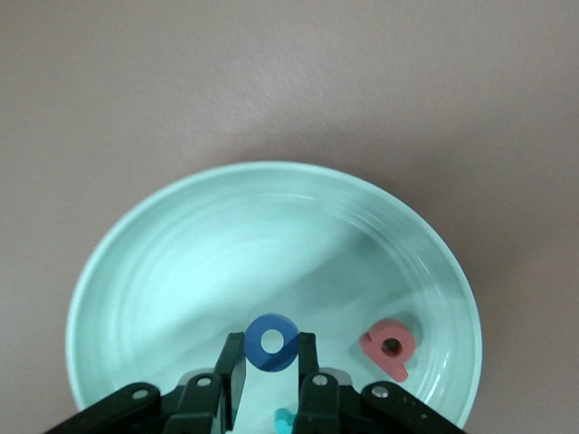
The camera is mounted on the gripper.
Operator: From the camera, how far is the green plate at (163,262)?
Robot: I'd estimate 7.0in.
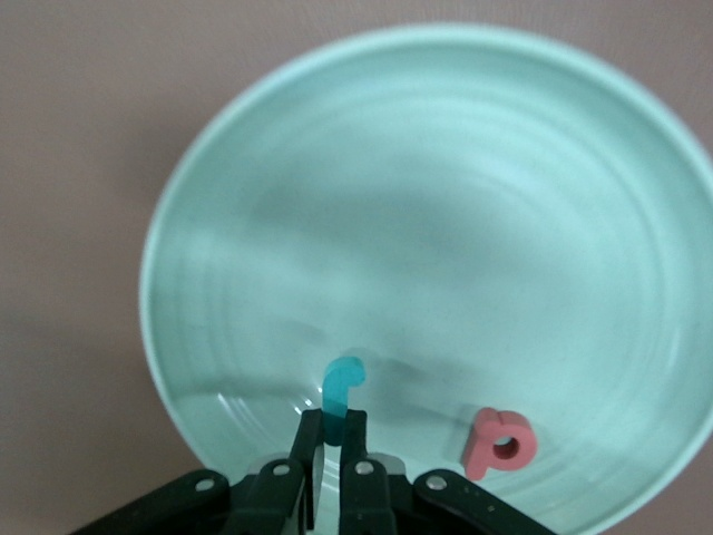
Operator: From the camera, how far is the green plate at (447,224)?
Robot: I'd estimate 6.0in.
